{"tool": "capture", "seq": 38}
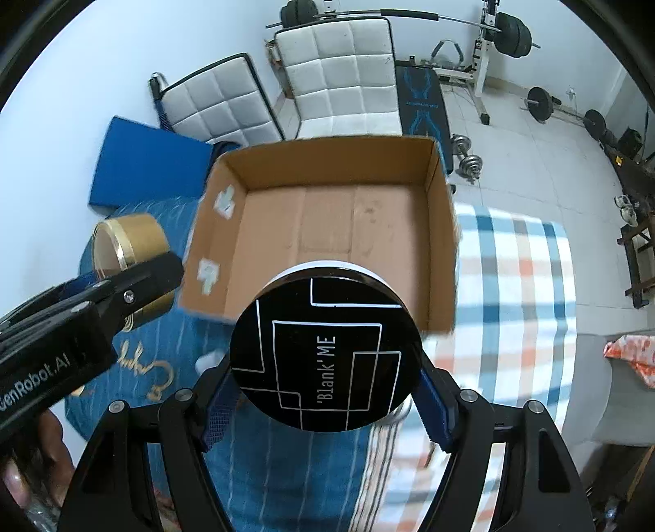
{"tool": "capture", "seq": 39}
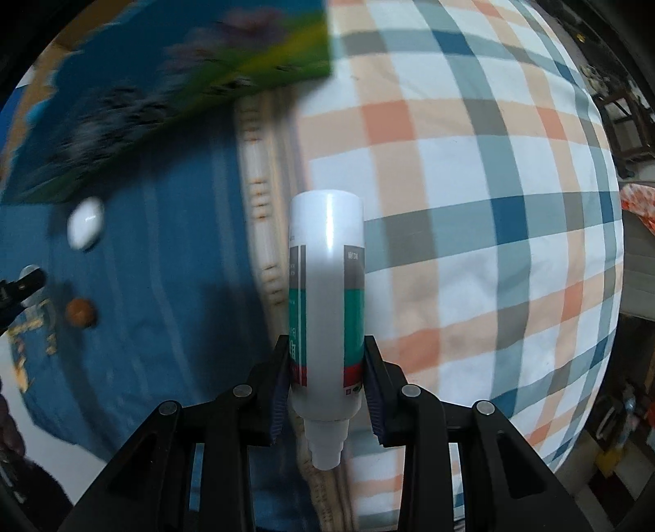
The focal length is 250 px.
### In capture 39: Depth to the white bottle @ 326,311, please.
Approximately 10 cm.

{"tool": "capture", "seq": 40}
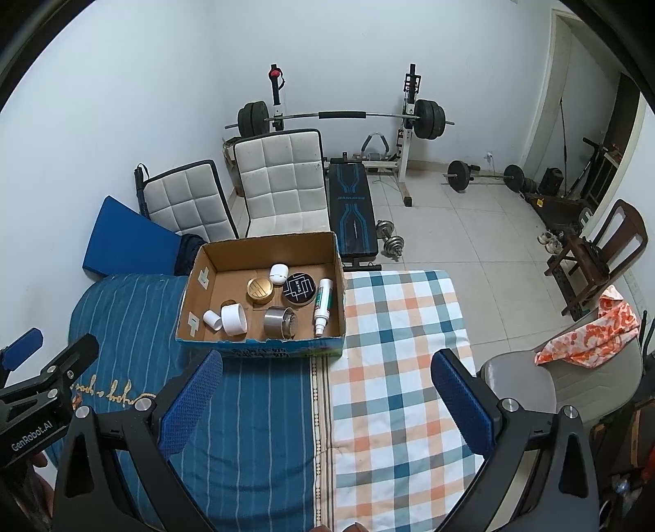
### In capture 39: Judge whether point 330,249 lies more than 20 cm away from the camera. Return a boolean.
False

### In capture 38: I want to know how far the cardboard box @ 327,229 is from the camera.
Approximately 38 cm.

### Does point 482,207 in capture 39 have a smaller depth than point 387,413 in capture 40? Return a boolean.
True

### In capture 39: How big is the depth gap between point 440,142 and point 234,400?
Approximately 5 cm.

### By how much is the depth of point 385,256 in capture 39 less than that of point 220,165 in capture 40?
158 cm.

